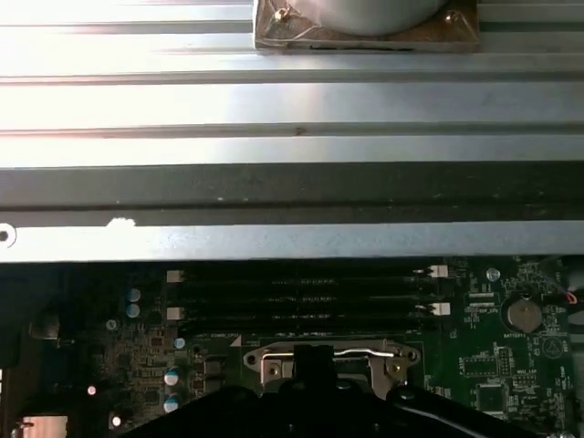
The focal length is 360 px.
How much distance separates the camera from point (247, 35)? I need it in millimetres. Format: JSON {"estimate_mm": 261}
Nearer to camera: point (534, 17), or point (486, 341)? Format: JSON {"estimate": "point (486, 341)"}
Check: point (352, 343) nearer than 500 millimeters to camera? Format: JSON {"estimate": true}
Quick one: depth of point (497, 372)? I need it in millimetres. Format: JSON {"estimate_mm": 211}
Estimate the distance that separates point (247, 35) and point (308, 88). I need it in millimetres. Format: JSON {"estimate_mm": 61}
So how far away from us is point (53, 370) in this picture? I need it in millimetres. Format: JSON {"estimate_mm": 200}
